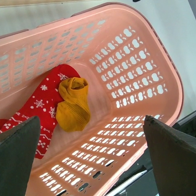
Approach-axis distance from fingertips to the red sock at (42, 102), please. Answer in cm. 11 centimeters.
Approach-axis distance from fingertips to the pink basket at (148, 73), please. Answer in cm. 15 centimeters.
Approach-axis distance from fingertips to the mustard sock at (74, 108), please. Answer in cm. 12 centimeters.
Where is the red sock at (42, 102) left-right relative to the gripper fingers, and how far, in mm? Left: 89 millimeters.
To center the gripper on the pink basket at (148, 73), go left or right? Right.
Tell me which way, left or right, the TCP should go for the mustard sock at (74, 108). Left.
